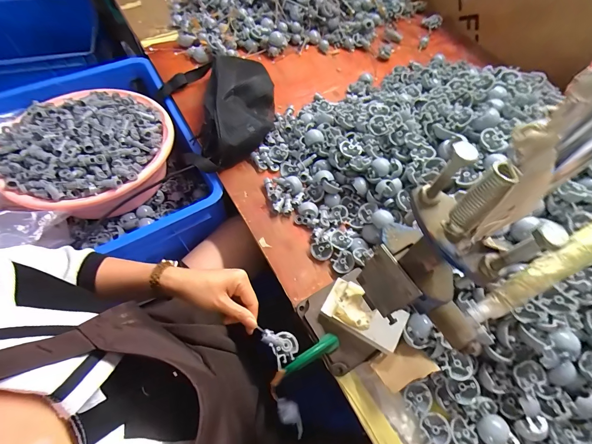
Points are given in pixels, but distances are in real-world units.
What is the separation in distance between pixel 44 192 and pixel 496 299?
28.58 inches

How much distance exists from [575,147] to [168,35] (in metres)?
1.03

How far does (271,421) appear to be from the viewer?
499 mm

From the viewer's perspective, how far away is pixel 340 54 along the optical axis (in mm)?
818

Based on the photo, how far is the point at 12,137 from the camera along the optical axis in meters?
0.62

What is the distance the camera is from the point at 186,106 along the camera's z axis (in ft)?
2.31

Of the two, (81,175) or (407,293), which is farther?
(81,175)

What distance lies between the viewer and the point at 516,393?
0.39 meters

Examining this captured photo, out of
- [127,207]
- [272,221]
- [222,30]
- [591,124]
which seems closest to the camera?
[591,124]

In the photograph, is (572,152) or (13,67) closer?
(572,152)

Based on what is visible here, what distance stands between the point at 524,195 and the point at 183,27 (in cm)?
103.0

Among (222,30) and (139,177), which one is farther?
(222,30)

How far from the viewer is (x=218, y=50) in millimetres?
768

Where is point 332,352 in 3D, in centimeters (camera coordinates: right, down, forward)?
(5.0, 18.0, 40.4)

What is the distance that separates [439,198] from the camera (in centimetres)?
20.0

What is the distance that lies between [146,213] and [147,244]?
13.5 centimetres

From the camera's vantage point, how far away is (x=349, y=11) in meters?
0.85

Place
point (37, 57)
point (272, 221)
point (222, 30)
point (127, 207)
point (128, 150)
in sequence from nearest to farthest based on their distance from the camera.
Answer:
point (272, 221) → point (128, 150) → point (127, 207) → point (222, 30) → point (37, 57)

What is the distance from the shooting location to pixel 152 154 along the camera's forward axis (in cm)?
61.6

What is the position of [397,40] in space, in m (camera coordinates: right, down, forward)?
(0.305, -0.546, 0.881)

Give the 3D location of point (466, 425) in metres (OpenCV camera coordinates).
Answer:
(0.223, 0.266, 0.384)

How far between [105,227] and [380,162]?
59.3 cm

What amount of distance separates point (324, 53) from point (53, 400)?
34.73 inches
